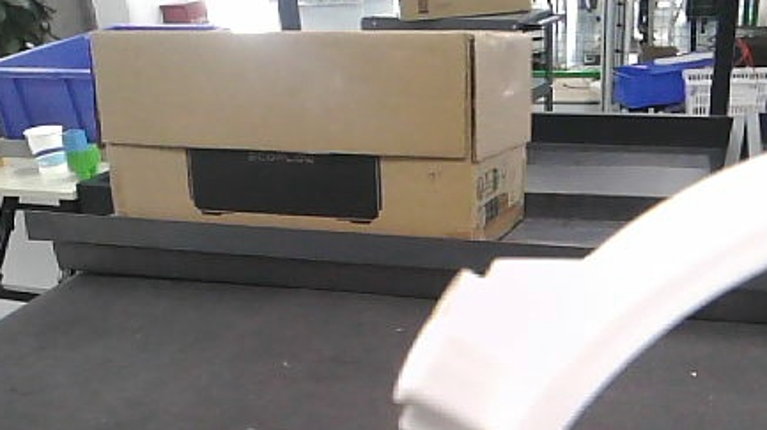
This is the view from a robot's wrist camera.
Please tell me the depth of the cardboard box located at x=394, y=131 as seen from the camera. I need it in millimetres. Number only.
945
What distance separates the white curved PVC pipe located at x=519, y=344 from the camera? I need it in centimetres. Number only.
9.3
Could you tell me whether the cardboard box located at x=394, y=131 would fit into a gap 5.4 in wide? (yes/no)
No
